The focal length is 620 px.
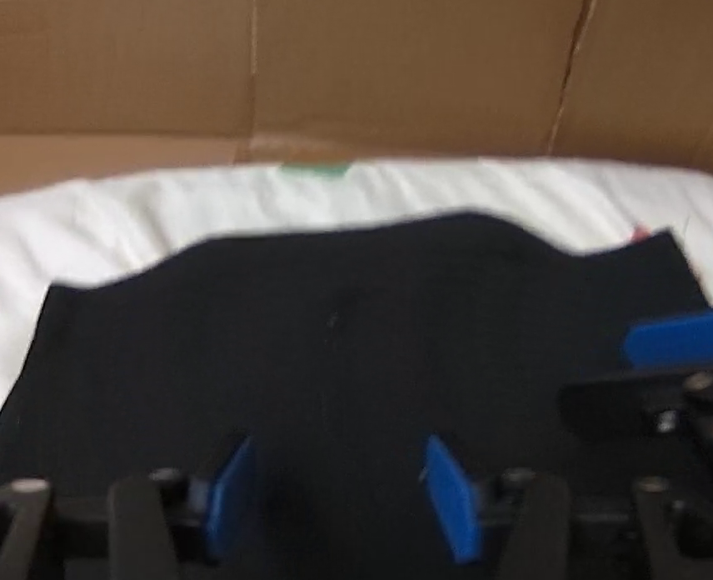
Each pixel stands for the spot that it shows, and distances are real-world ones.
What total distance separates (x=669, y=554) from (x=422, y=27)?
0.35 metres

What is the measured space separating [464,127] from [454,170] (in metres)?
0.05

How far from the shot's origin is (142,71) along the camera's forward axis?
0.38m

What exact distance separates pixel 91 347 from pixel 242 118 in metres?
0.24

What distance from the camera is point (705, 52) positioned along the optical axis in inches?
13.32

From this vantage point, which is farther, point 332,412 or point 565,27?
point 565,27

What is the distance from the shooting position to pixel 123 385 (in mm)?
202

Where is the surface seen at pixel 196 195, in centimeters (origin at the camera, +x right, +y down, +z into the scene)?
(-8.7, -5.2, 32.4)

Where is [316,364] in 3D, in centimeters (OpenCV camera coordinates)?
(-1.3, 2.5, 20.1)

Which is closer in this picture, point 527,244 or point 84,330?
point 84,330

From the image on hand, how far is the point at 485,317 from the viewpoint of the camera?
22.4 cm

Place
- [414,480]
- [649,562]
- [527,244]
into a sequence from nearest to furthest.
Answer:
[649,562], [414,480], [527,244]

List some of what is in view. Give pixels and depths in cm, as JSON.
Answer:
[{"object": "black garment", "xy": [346, 313], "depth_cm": 21.6}]

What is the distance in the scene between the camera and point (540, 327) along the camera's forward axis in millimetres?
226

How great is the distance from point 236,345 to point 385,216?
150 millimetres

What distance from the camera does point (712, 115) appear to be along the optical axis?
37.6 cm

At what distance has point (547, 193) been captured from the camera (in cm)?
35.9

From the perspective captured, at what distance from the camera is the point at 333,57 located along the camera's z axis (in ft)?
1.24
